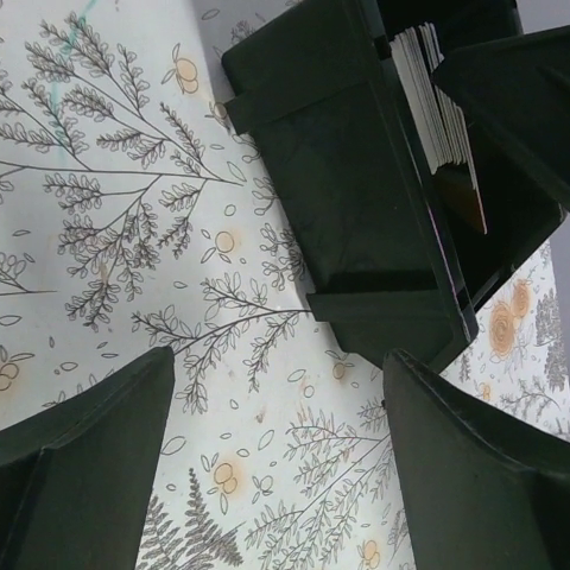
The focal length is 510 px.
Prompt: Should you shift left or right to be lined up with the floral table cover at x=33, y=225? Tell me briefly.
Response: Left for the floral table cover at x=33, y=225.

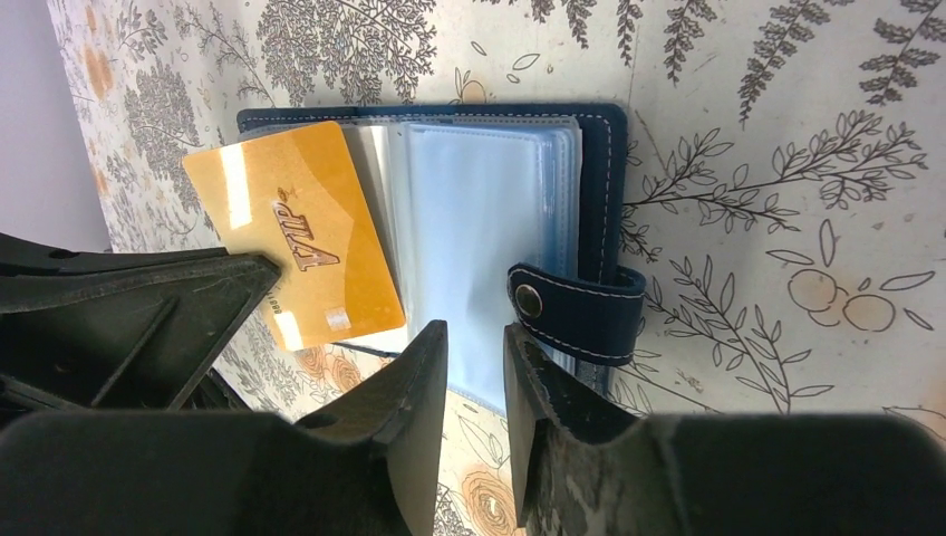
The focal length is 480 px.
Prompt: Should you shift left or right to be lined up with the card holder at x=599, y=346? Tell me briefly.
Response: Right for the card holder at x=599, y=346.

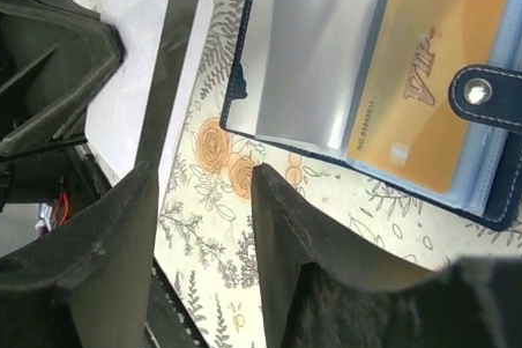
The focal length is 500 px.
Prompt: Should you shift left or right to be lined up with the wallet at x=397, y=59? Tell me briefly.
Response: Right for the wallet at x=397, y=59.

